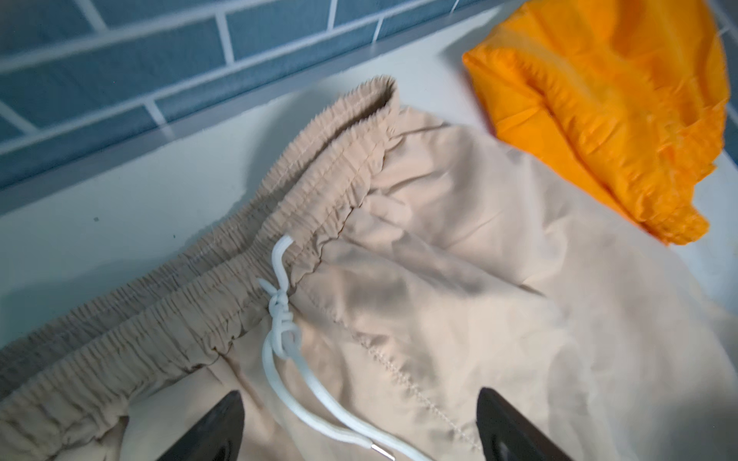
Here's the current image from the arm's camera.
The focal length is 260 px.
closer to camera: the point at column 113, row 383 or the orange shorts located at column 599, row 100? point at column 113, row 383
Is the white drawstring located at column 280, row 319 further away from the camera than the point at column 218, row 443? Yes.
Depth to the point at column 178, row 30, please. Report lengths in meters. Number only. 0.156
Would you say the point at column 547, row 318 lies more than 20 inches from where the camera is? No.
